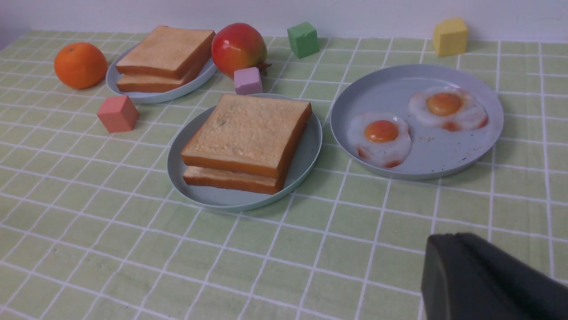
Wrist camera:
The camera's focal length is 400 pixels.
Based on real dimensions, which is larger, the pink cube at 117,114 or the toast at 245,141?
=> the toast
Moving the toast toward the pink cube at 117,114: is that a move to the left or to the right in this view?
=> left
